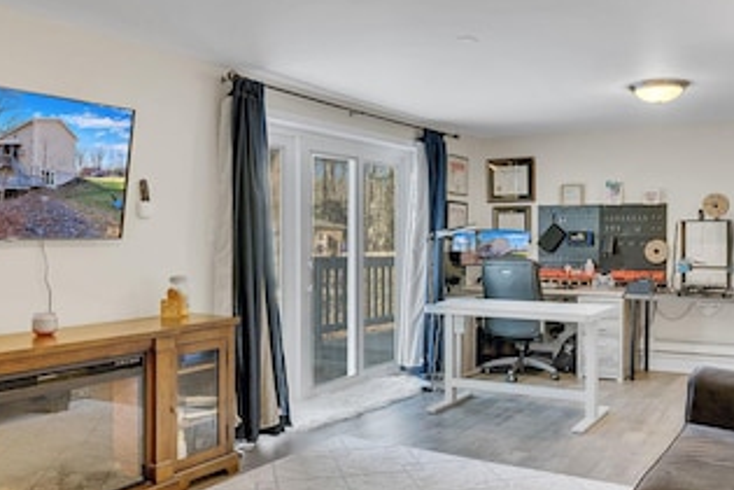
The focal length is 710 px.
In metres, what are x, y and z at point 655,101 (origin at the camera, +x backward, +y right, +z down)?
(-4.64, 1.94, -0.96)

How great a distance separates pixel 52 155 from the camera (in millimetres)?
3356

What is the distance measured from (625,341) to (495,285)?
141 centimetres

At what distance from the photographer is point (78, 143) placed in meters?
3.45

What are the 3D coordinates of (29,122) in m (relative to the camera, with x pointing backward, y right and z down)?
(-3.25, -1.47, -0.54)

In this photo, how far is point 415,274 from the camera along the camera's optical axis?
6321mm

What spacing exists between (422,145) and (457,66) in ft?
7.01

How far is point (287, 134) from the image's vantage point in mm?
5115

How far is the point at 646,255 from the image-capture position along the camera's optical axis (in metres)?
6.38

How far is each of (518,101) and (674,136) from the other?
1977mm

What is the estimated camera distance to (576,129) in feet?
21.7

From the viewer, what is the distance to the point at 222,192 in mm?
4282

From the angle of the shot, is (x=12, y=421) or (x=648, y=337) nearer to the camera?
(x=12, y=421)

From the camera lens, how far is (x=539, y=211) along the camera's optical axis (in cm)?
702

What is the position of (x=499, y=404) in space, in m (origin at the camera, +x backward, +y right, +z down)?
(-5.20, 0.99, 1.18)

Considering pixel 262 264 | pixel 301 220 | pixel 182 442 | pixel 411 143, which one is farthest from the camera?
pixel 411 143

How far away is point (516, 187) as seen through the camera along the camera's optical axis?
7.07 metres

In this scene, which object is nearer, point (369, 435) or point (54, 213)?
point (54, 213)

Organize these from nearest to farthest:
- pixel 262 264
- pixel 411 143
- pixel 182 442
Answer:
pixel 182 442 < pixel 262 264 < pixel 411 143

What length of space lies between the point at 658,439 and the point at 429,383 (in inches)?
80.2

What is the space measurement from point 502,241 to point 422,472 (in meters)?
3.69

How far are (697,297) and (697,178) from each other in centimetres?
113

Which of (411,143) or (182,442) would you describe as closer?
(182,442)
